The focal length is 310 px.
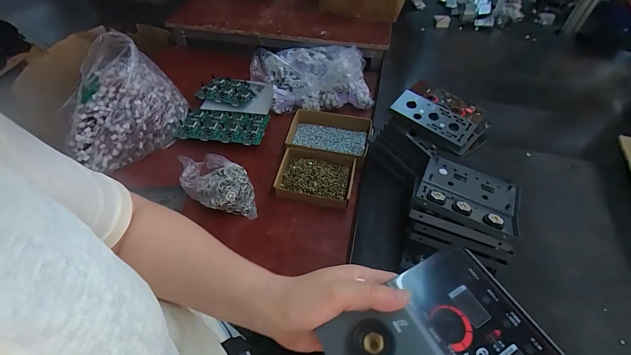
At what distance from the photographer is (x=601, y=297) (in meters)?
0.533

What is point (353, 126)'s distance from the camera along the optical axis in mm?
843

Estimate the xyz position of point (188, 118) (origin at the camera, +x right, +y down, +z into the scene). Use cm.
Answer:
(-35.4, -16.5, 85.3)

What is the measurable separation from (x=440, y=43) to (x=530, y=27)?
1.225ft

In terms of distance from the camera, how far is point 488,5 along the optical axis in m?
1.293

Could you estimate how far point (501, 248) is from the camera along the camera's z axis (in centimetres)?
47.3

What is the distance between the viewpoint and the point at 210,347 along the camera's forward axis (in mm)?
311

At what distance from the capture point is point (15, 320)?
137mm

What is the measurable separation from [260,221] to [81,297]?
20.36 inches

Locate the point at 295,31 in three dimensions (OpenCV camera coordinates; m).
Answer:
(-0.069, -0.509, 1.066)

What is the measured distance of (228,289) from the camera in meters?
0.263

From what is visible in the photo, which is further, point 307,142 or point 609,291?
point 307,142

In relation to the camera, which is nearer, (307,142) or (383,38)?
(307,142)

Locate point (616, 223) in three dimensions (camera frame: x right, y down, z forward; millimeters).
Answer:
(624, 96, 635)

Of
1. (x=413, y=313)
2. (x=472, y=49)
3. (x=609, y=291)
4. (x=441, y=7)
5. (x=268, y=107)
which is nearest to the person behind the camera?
(x=413, y=313)

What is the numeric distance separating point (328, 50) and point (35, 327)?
908 millimetres

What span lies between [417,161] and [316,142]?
29.2 centimetres

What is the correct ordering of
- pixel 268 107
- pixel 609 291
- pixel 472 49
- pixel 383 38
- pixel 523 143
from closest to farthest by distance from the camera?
pixel 609 291 → pixel 523 143 → pixel 268 107 → pixel 383 38 → pixel 472 49

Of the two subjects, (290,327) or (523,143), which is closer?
(290,327)

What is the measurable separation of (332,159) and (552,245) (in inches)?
18.89

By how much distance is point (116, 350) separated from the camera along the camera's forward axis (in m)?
0.169

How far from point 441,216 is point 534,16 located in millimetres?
1291

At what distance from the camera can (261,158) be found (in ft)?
2.561
